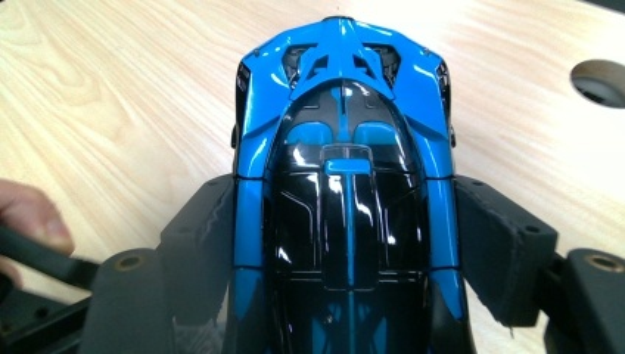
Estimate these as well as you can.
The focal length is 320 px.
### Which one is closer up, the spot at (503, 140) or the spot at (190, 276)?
spot at (190, 276)

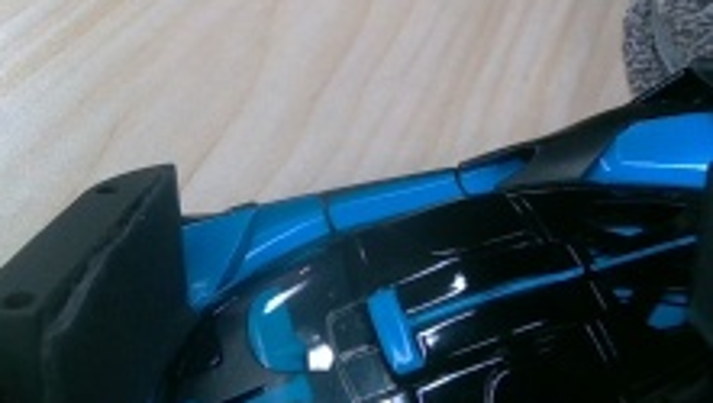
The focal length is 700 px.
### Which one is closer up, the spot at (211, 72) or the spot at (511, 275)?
spot at (511, 275)

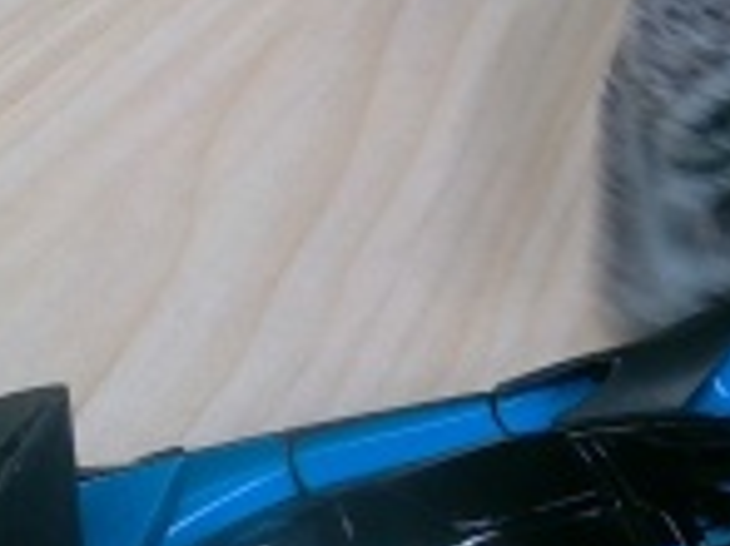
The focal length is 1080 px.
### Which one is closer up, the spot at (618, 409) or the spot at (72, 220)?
spot at (618, 409)

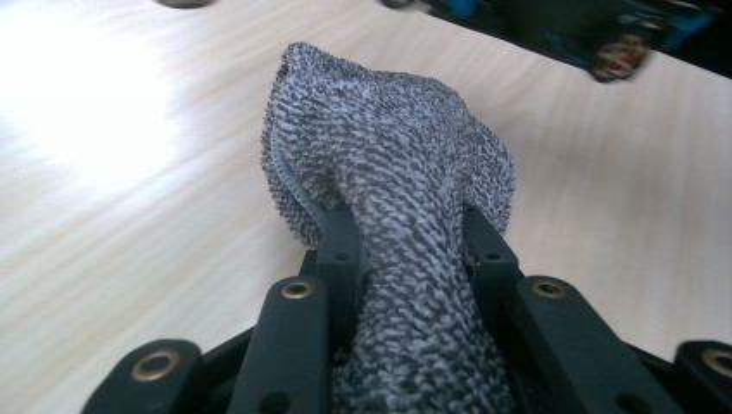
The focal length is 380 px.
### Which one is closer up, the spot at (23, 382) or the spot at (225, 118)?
spot at (23, 382)

